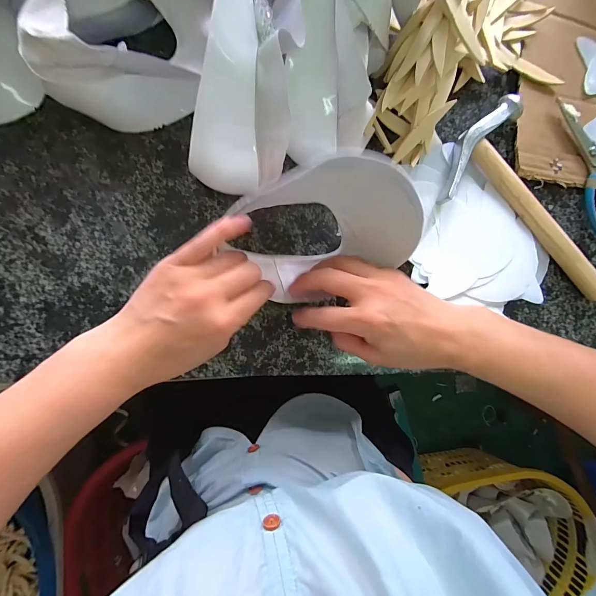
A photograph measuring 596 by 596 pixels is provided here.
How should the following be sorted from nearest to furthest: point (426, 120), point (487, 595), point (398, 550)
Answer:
point (487, 595) < point (398, 550) < point (426, 120)

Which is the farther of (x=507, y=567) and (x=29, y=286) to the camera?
(x=29, y=286)

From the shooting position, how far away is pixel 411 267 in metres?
0.33

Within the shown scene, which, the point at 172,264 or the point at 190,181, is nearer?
the point at 172,264

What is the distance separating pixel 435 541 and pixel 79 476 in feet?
3.35

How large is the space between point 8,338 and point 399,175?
37.6 cm

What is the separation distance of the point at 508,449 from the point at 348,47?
4.342ft

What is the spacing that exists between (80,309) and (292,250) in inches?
8.31

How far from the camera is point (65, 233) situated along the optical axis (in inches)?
12.48

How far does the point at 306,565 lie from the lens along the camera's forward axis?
0.705 ft

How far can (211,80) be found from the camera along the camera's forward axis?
22.3cm

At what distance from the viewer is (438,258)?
1.064 feet

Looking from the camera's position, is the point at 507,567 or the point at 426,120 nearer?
the point at 507,567

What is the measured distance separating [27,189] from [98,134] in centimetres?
8.4

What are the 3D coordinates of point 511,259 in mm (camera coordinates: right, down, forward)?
(231, -44, 325)

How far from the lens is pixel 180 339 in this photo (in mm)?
226

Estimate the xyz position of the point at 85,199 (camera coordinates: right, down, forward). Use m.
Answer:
(-0.204, -0.098, 0.318)

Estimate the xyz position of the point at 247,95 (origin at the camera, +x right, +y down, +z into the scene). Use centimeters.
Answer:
(-3.9, -15.9, 24.0)

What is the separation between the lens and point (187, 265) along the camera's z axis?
23.5 centimetres

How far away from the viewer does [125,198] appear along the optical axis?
0.32 meters

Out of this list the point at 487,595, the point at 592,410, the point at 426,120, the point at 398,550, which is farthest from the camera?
the point at 426,120

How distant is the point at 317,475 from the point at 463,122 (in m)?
0.41

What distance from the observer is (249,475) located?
307 millimetres
